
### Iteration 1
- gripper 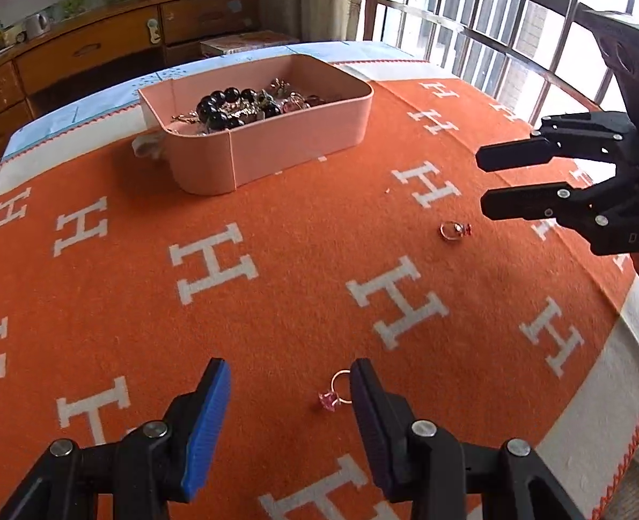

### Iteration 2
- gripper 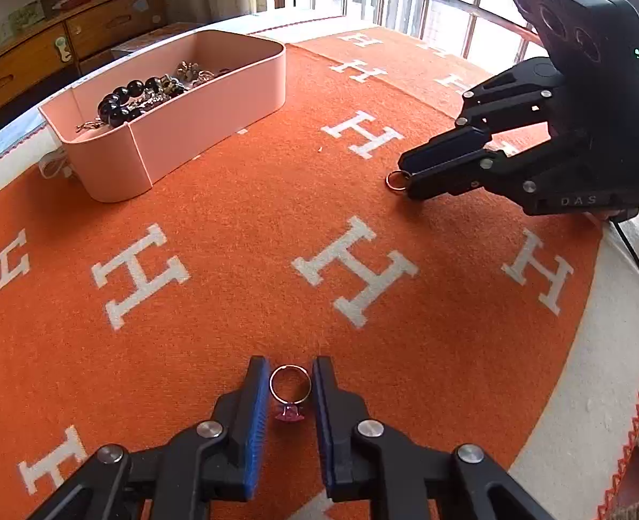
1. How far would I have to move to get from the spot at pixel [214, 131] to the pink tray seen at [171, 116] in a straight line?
3.9 cm.
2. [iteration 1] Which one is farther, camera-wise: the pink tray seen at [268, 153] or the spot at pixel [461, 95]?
The spot at pixel [461, 95].
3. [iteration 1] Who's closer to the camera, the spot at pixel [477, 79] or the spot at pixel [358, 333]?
The spot at pixel [358, 333].
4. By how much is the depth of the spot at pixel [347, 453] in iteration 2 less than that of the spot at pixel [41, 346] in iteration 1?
6.5 cm.
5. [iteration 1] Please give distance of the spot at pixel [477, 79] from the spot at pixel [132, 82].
76.0 cm.
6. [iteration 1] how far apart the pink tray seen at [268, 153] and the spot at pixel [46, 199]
20.0 cm.
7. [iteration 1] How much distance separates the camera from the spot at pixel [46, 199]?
21.0 cm.
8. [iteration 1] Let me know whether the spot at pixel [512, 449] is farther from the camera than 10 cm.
No.
